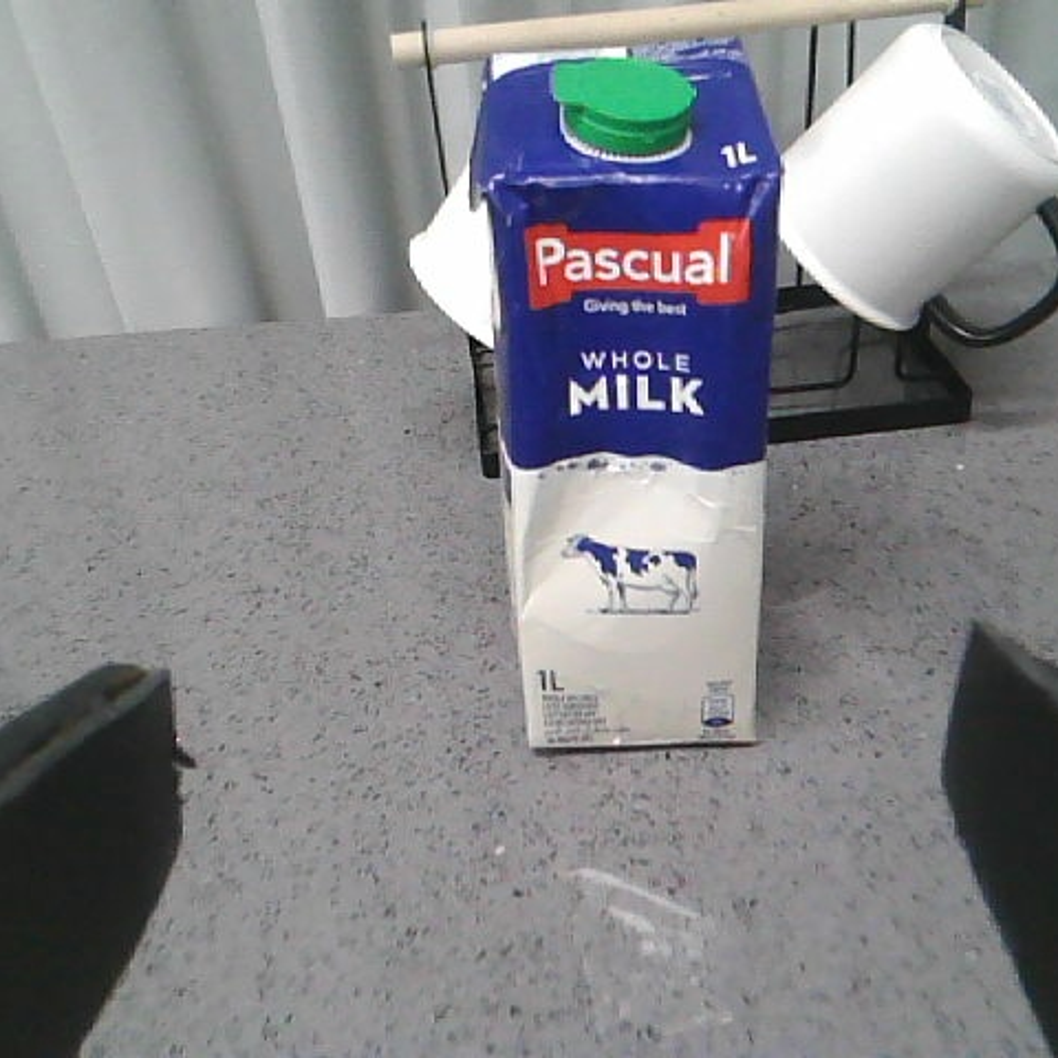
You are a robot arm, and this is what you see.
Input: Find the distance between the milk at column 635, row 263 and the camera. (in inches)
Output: approximately 10.1 inches
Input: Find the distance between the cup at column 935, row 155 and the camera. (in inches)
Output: approximately 15.5 inches
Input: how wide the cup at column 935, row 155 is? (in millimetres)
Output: approximately 118 millimetres
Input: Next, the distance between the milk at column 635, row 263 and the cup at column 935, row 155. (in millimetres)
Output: approximately 190 millimetres
